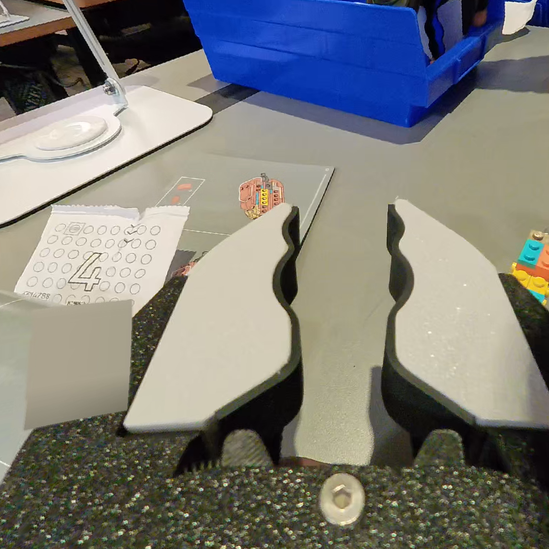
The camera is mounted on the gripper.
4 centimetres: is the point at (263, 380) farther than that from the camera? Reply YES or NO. YES
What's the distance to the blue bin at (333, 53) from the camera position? 32.3 centimetres
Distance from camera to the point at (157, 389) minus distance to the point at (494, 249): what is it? -14.5 centimetres
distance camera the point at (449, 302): 8.1 centimetres
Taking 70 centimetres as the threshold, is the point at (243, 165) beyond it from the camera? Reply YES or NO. NO
